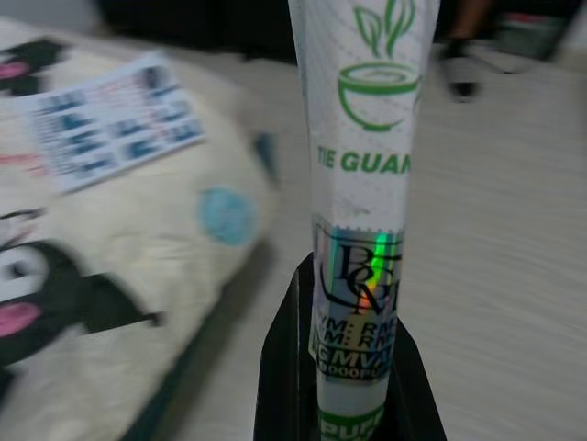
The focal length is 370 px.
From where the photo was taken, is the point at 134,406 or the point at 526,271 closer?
the point at 134,406

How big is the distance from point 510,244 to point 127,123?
883 millimetres

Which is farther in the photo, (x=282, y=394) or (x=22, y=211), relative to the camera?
(x=22, y=211)

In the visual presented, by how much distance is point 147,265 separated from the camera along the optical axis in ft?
1.484

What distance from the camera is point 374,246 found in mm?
56

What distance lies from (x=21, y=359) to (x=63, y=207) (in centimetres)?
17.5

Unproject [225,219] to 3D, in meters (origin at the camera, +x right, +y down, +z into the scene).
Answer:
(-0.101, 0.002, 0.531)

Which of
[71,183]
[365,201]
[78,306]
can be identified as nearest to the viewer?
[365,201]

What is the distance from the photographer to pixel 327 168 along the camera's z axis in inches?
2.18

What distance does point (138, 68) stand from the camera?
51.8 cm

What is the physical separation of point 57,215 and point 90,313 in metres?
0.129

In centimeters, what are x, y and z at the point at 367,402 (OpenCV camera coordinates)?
(1.2, 3.1, 6.1)

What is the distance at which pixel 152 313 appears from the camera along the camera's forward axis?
440 mm

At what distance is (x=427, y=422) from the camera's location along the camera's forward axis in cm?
6.2

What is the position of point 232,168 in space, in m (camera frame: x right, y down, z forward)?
(-0.093, -0.072, 0.542)

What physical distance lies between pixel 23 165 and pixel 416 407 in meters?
0.567

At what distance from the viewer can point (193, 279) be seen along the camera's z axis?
1.605 ft

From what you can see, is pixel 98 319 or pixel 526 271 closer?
pixel 98 319

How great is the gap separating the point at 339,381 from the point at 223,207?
484 mm

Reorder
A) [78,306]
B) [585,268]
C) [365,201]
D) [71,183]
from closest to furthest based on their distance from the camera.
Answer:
[365,201], [78,306], [71,183], [585,268]

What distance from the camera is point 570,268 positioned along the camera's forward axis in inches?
34.16

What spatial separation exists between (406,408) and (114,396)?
436 millimetres

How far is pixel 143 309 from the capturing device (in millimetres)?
433
